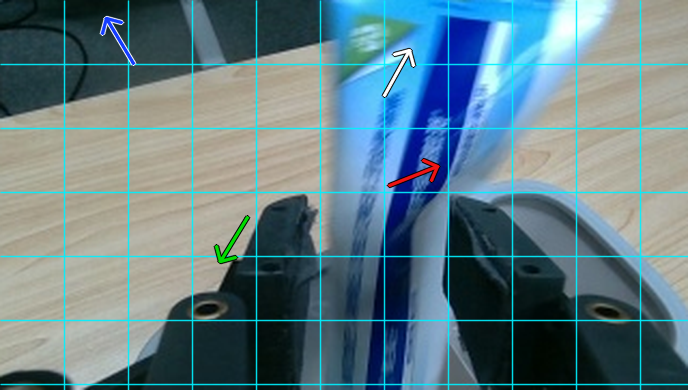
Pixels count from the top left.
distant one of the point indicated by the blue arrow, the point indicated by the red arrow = point indicated by the blue arrow
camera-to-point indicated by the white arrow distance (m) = 0.106
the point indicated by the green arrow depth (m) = 0.262
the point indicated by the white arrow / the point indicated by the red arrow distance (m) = 0.028
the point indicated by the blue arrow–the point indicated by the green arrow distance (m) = 1.464
